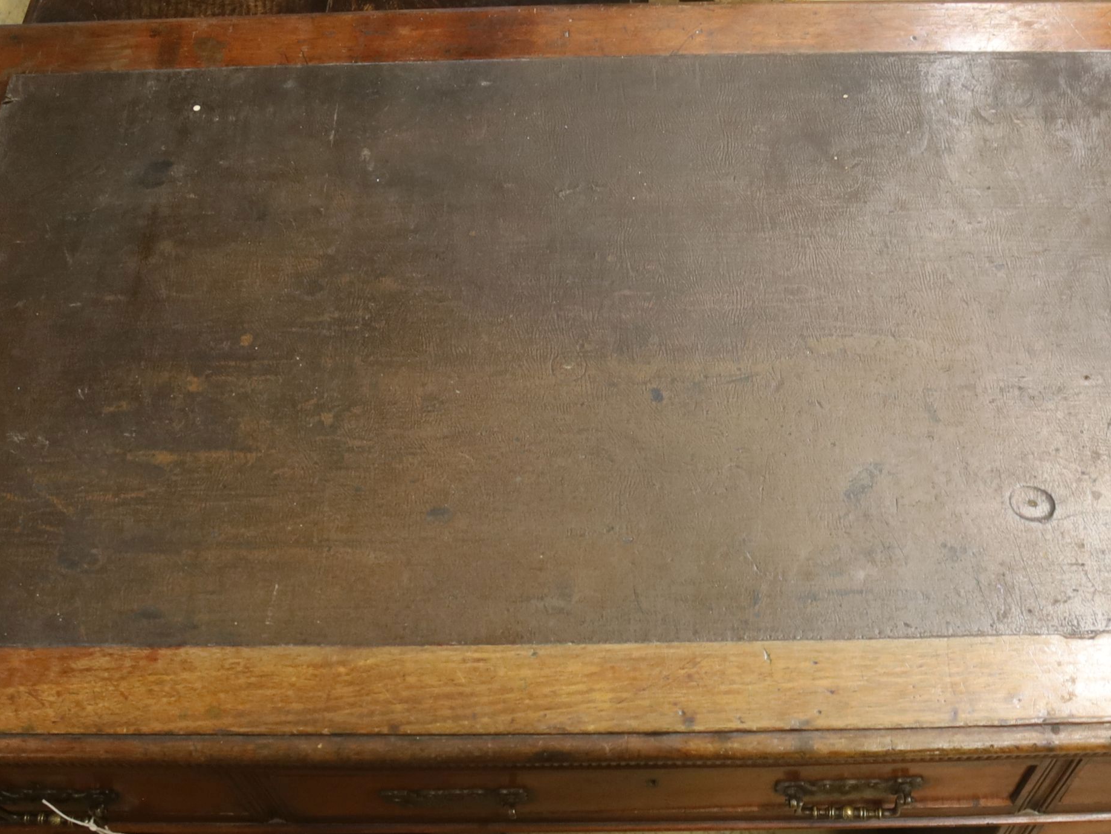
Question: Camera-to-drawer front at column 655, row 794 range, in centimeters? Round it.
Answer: 108 cm

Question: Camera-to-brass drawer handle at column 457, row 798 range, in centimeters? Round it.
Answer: 107 cm

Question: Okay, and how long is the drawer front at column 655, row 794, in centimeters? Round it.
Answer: 52 cm

